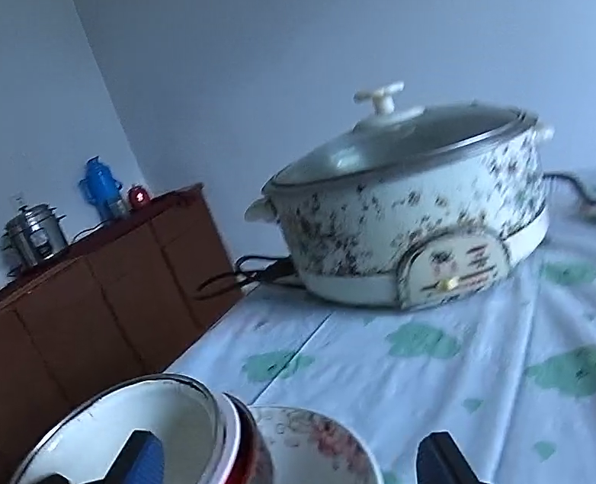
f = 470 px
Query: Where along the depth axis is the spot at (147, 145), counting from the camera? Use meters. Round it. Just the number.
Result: 2.59
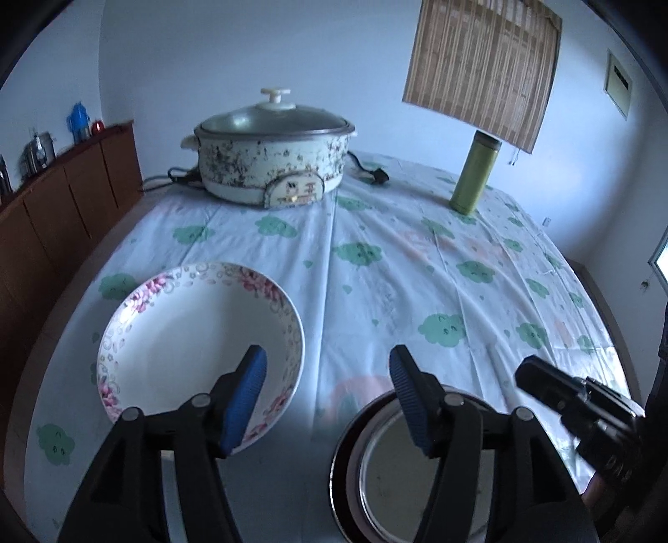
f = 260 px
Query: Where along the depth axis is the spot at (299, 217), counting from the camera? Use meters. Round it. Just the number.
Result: 0.38
